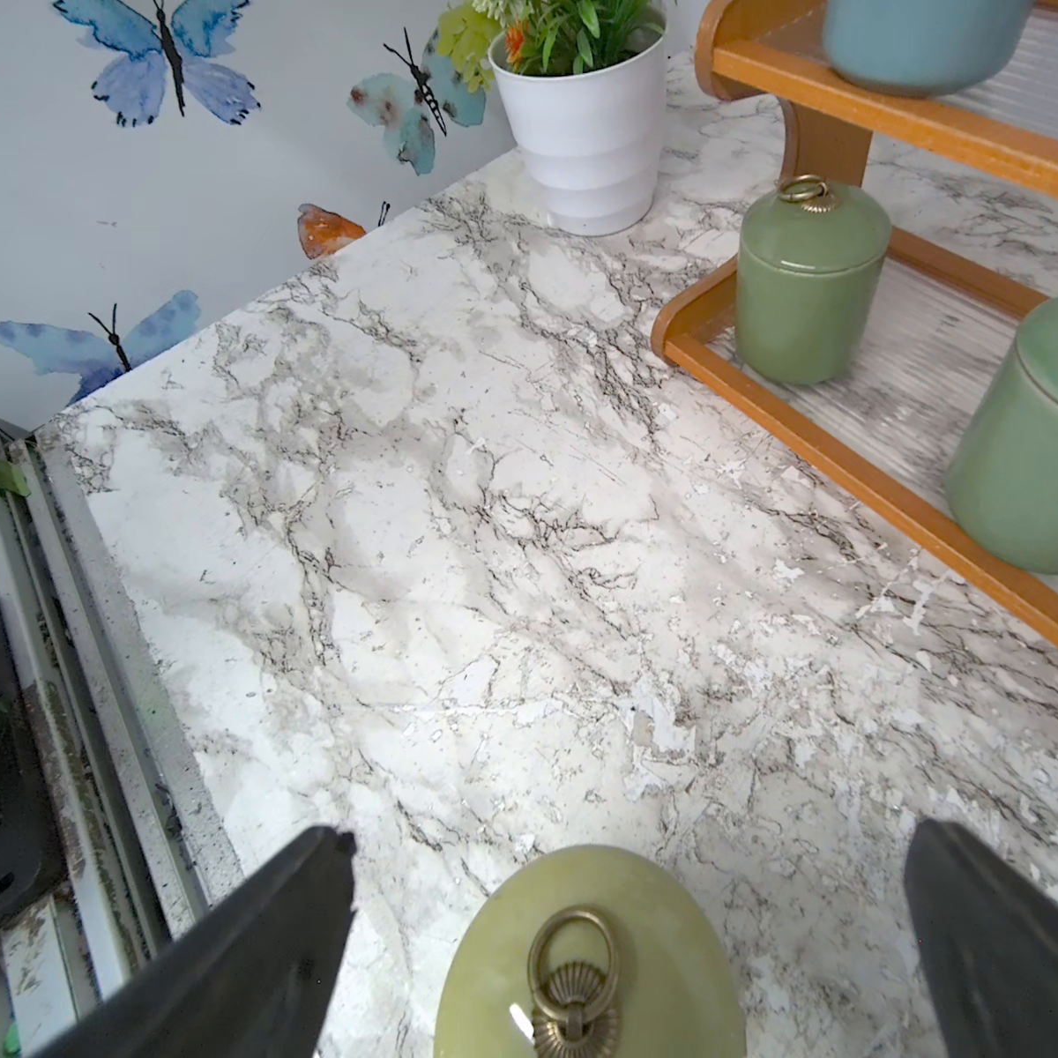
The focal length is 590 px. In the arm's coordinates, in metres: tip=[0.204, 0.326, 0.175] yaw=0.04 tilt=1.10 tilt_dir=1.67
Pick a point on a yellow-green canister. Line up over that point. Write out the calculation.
Yellow-green canister: at (588, 962)
Spot straight below the gripper: (650, 915)
Offset right in the picture ≈ -0.015 m
Offset up in the picture ≈ -0.009 m
Picture right, in the arm's axes = (cos(yaw), sin(yaw)) = (cos(0.04), sin(0.04)) = (0.999, 0.040)
Picture up, in the arm's axes = (-sin(yaw), cos(yaw)) = (-0.040, 0.999)
Move = offset right * picture right + offset up * picture up = -0.015 * (0.999, 0.040) + (-0.009) * (-0.040, 0.999) = (-0.015, -0.010) m
New position = tip + move = (0.204, 0.326) + (-0.015, -0.010) = (0.189, 0.316) m
Length of the move = sqrt((-0.015)^2 + (-0.010)^2) = 0.018 m
Lined up already (within 0.02 m)? 0.018 < 0.02, so yes
